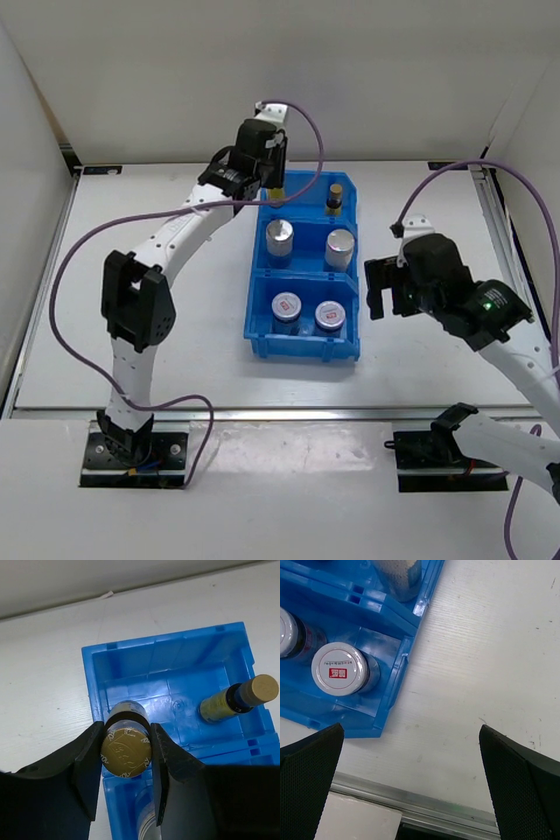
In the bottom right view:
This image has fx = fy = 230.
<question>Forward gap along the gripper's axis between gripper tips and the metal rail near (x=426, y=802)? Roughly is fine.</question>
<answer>3 centimeters</answer>
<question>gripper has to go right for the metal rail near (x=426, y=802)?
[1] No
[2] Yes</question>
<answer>[2] Yes</answer>
